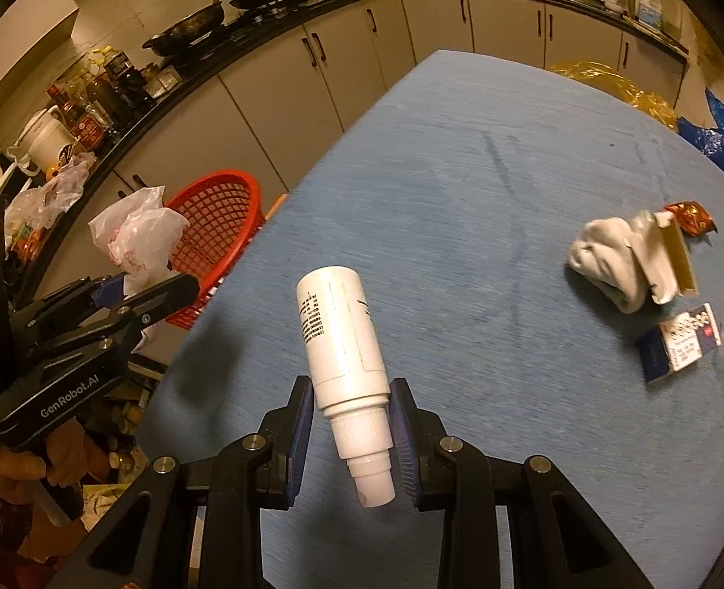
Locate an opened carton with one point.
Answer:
(674, 257)

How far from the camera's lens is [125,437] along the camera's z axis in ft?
2.855

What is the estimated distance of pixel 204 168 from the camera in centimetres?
73.9

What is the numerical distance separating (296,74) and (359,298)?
1.072m

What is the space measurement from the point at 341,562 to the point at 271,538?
1.96 inches

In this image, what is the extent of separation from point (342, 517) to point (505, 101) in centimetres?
43.6

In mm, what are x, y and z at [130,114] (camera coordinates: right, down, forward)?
(-605, -493, 521)

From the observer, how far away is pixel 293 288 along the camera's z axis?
225 mm

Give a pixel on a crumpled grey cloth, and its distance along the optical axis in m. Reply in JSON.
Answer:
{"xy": [605, 262], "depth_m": 0.139}

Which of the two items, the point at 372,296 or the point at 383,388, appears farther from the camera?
the point at 372,296

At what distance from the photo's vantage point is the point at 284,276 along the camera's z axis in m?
0.232

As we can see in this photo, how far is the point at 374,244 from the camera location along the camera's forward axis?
0.226 meters

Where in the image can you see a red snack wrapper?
(691,215)

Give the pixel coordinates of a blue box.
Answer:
(681, 344)

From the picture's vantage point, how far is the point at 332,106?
1.046 meters

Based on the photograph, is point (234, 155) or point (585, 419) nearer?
point (585, 419)

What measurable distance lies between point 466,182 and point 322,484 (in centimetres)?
25.2

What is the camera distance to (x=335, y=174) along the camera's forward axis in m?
0.271

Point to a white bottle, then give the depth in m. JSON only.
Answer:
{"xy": [340, 341], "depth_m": 0.096}

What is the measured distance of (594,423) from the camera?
135 mm

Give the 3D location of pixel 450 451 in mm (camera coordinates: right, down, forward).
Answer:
(24, 41, 70)

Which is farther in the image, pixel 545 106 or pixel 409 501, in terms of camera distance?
pixel 545 106
